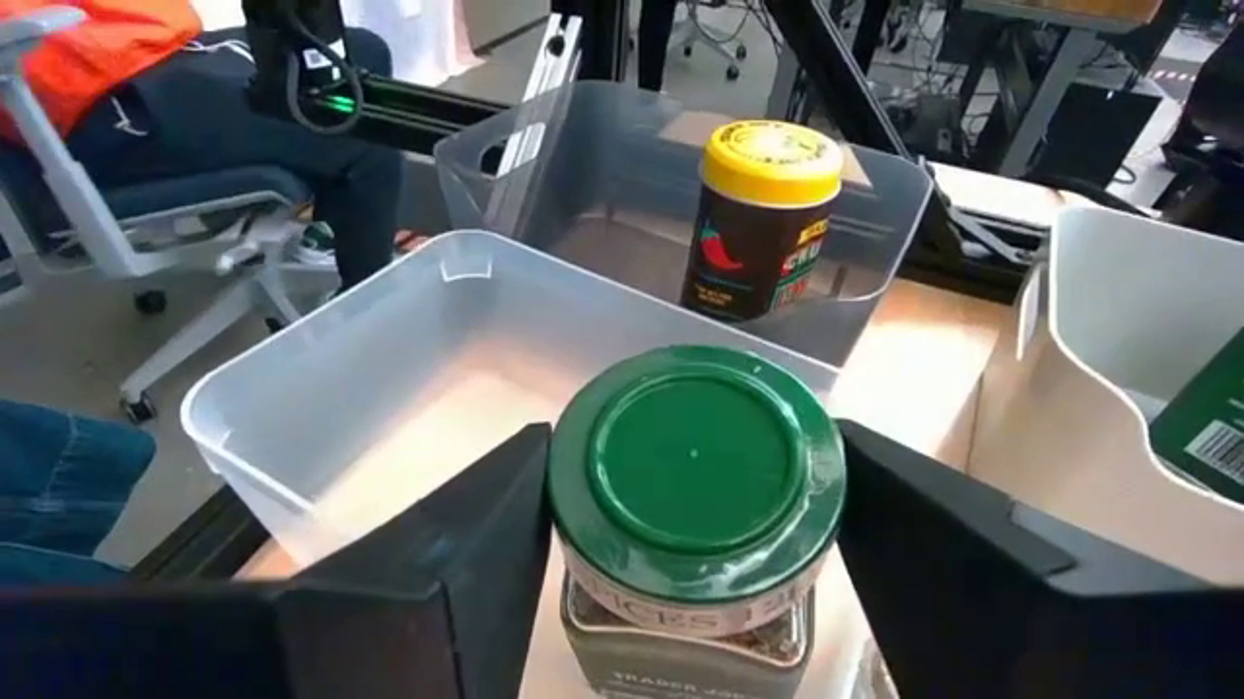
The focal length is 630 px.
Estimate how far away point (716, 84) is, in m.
2.371
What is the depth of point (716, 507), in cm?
8.5
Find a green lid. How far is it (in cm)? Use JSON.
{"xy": [694, 466], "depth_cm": 8.9}
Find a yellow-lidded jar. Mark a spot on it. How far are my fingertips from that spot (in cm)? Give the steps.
Where the fingertips would meet: pixel (682, 458), depth: about 10.9 cm
Yellow-lidded jar: pixel (766, 214), depth: about 21.7 cm
Ahead = object depth - fingertip depth = 21.7 - 10.9 = 10.8 cm
Right of the fingertips: about 3.9 cm
Down from the fingertips: about -6.5 cm
Total distance = sqrt(ahead^2 + right^2 + down^2) = sqrt(10.8^2 + 3.9^2 + (-6.5)^2) = 13.2 cm
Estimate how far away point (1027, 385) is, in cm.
21.7
